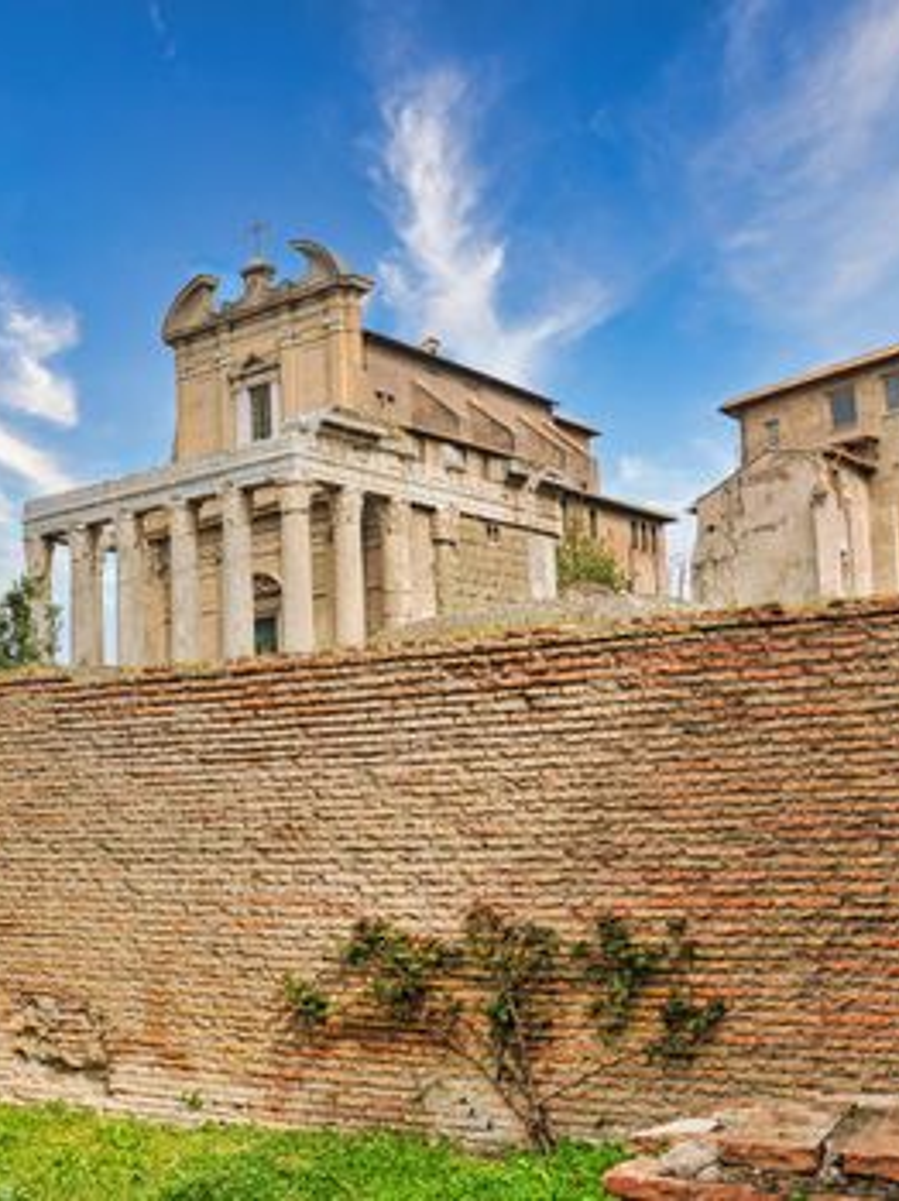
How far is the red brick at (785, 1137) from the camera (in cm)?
334.0
